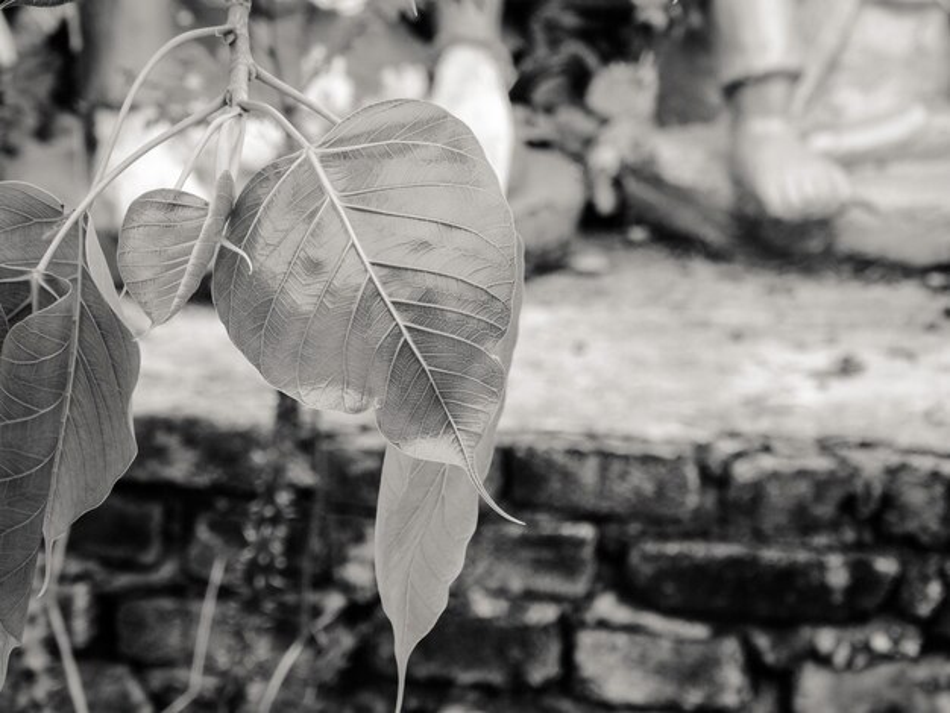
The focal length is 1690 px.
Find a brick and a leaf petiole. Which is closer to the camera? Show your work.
Brick: pixel (758, 581), depth ~ 141.6 cm
Leaf petiole: pixel (119, 172), depth ~ 52.6 cm
Depths: 52.6 < 141.6
Closer to the camera: leaf petiole
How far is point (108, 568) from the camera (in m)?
1.521
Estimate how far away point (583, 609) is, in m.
1.464
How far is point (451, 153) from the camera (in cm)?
52.8
